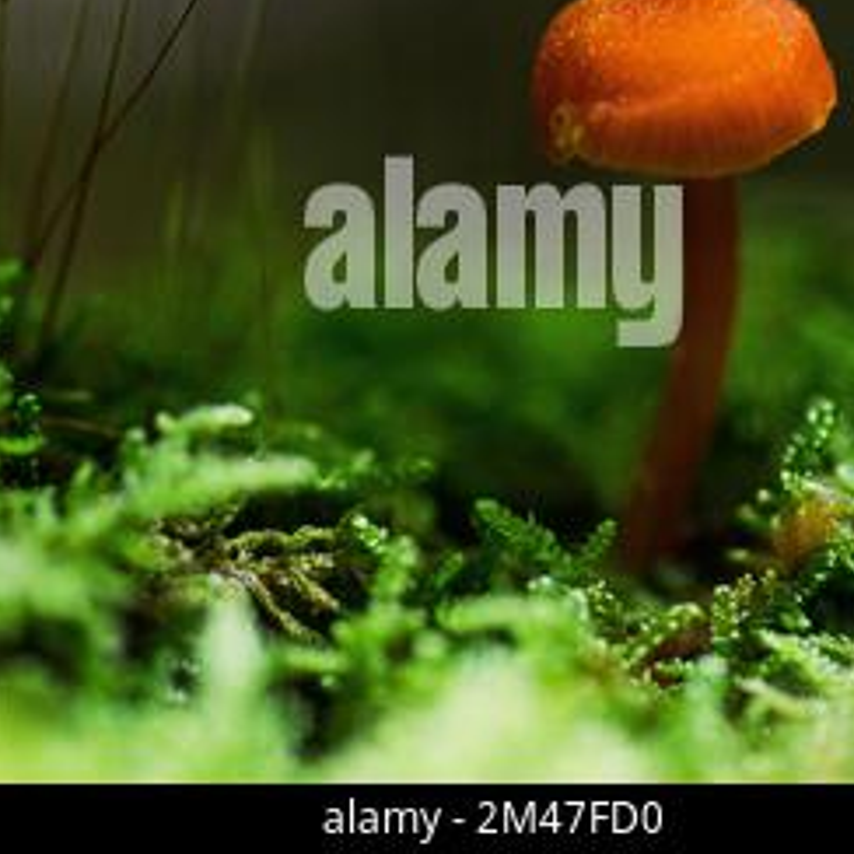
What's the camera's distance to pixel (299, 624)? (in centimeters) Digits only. 9.3
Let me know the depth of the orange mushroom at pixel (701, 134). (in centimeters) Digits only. 9.8
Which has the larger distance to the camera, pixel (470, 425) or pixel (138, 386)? pixel (470, 425)
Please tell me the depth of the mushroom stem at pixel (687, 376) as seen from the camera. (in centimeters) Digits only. 11.2
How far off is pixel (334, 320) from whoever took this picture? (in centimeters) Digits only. 14.8
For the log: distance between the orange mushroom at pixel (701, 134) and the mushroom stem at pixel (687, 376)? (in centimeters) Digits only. 1.8
